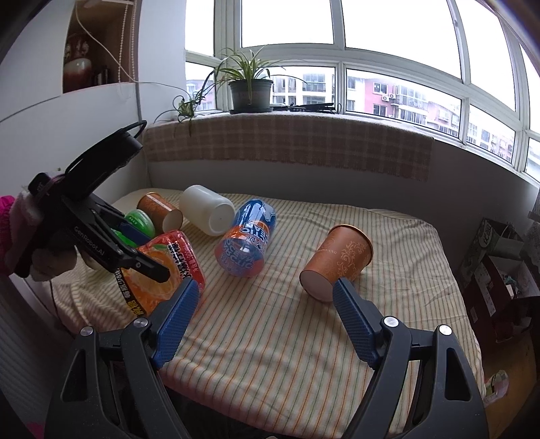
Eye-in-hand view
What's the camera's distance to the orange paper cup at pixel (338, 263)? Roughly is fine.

8 inches

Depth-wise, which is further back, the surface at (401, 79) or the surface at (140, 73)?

the surface at (401, 79)

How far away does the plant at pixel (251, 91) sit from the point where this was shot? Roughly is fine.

22 inches

